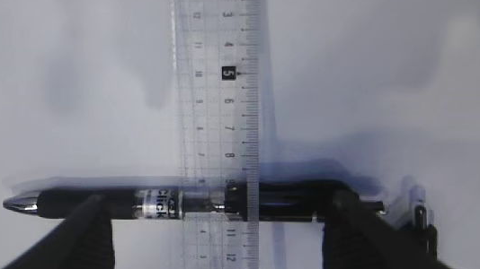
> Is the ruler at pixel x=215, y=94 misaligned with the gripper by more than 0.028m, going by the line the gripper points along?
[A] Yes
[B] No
[B]
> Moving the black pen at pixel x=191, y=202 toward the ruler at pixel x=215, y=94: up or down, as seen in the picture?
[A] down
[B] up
[B]
